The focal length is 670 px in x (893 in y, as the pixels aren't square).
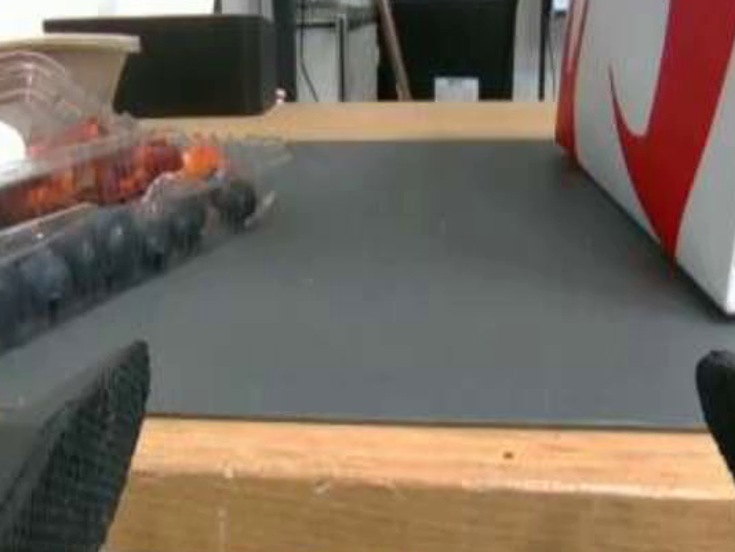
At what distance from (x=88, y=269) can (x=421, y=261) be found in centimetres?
14.1

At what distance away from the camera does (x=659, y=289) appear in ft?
0.914

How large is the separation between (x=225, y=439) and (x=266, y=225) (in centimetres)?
18.7

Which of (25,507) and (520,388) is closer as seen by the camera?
(25,507)

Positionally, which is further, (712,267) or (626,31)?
(626,31)

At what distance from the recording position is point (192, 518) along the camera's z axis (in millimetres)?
178

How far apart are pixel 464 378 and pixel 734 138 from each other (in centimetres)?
12.0

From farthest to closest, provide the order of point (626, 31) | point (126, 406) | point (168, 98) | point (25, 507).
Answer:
point (168, 98) > point (626, 31) > point (126, 406) > point (25, 507)

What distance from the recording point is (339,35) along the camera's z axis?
2099 millimetres

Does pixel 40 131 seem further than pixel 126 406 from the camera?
Yes

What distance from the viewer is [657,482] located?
0.553 feet

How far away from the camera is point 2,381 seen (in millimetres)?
216

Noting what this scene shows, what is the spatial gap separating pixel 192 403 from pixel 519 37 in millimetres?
2688

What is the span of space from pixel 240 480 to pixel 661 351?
0.147 m

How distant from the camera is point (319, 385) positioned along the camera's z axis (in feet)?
0.688

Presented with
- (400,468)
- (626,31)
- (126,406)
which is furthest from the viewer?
(626,31)

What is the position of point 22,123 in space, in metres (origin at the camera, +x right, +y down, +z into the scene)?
(-0.208, -0.069, 0.410)

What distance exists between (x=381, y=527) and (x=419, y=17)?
8.773 feet

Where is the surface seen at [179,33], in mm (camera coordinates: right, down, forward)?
(-207, -199, 754)

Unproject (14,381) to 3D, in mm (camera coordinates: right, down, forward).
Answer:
(-114, 26, 216)

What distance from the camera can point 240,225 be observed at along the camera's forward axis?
1.147 feet

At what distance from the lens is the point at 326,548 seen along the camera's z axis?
0.176 metres

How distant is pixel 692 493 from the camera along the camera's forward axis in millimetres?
165
